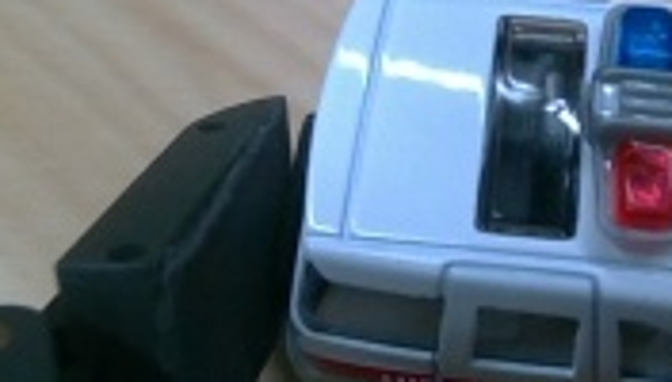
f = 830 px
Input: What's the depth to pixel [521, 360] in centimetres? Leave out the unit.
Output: 7.4
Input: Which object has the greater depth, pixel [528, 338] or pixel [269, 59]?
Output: pixel [269, 59]
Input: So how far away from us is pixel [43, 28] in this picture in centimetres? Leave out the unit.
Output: 13.2
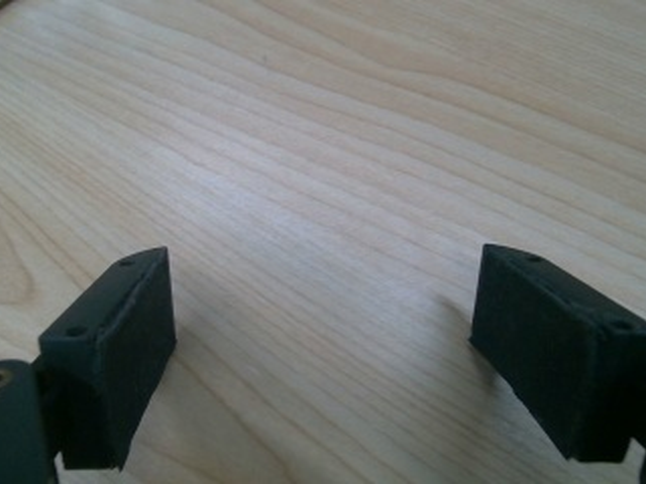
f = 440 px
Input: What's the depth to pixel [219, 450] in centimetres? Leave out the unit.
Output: 9.2
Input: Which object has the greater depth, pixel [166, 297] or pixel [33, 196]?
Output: pixel [33, 196]
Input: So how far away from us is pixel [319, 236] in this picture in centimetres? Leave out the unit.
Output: 11.8
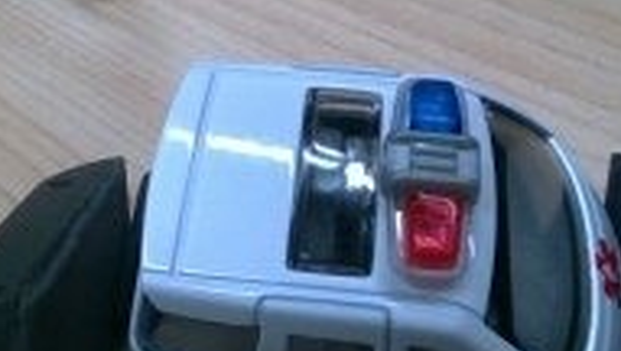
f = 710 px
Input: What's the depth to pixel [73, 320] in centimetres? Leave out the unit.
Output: 7.1
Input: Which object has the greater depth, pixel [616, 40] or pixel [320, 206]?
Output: pixel [616, 40]
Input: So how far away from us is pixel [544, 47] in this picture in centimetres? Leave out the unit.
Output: 12.9
